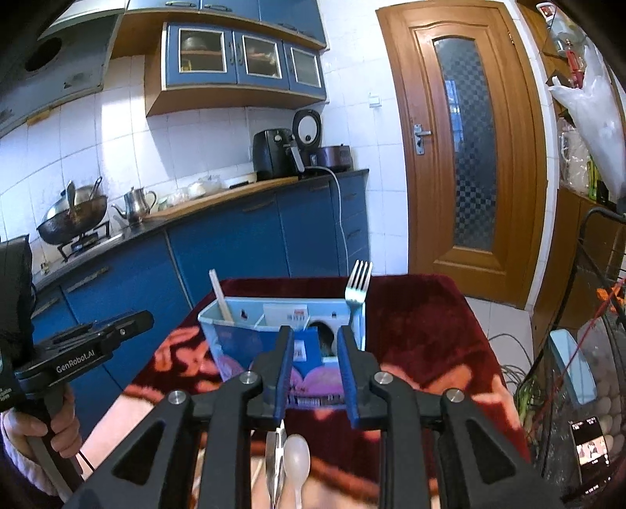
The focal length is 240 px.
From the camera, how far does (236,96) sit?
975 mm

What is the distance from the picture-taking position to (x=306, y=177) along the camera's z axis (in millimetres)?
1096

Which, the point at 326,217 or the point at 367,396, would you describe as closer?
the point at 367,396

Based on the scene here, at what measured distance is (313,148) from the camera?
1.358 meters

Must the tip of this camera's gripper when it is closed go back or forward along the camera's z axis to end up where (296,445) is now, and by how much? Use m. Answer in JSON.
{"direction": "forward", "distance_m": 0.074}

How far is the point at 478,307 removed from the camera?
47.59 inches

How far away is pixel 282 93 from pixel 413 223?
1.109m

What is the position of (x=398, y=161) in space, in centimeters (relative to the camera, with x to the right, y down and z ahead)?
(51.1, -66.6, 128.2)

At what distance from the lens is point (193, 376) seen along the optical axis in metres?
0.334

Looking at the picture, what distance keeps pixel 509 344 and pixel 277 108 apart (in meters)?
2.040

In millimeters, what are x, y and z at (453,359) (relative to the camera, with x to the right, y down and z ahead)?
(197, 123, 281)

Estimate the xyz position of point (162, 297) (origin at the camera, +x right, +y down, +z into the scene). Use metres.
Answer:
(-0.472, 0.079, 0.638)

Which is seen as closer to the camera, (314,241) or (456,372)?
(456,372)

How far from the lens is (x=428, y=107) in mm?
986

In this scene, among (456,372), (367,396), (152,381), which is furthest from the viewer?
(152,381)

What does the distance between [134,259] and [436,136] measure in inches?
58.09

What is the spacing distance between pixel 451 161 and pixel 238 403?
1.425m

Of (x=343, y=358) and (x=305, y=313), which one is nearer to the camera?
(x=343, y=358)

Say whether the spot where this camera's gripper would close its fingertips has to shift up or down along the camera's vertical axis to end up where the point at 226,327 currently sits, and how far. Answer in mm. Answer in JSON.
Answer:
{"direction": "down", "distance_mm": 22}

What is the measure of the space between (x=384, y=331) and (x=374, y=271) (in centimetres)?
141.1

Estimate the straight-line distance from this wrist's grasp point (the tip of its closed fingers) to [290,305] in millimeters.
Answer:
161

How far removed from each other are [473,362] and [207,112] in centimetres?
152.2

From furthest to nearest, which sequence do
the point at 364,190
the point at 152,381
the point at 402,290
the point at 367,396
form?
the point at 364,190
the point at 402,290
the point at 152,381
the point at 367,396

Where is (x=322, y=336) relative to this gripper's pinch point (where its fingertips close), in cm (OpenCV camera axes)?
(0.9, 4.0, 14.8)

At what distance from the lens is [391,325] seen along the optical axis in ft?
1.230

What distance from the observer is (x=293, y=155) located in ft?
3.628

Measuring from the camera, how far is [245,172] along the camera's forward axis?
52.57 inches
